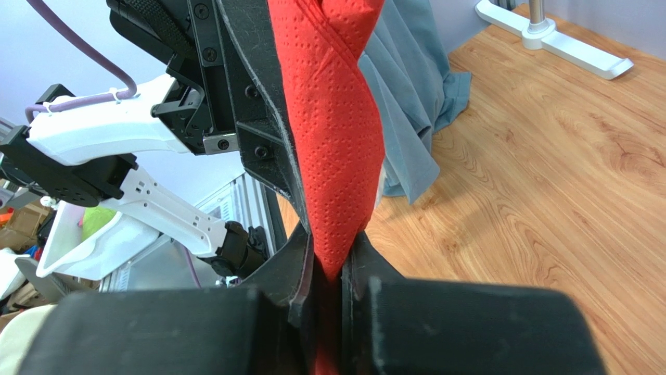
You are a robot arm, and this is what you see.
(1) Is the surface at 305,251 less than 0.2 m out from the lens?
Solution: yes
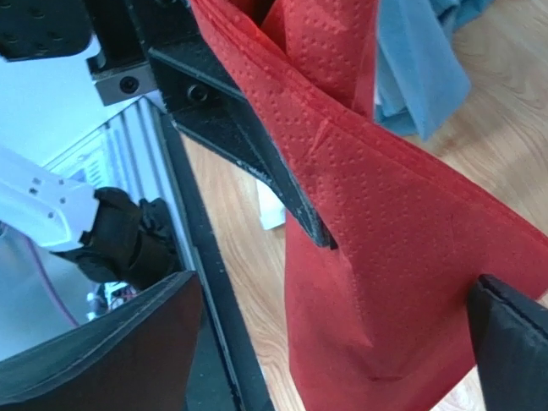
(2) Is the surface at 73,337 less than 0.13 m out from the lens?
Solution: yes
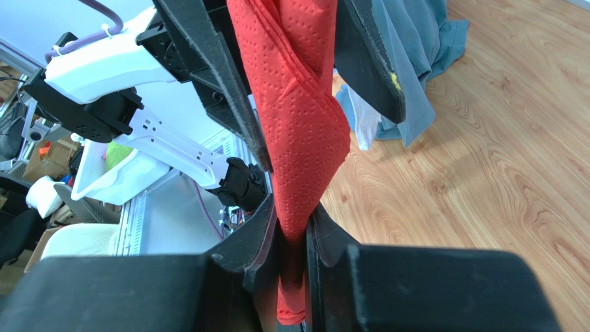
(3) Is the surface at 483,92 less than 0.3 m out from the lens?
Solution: no
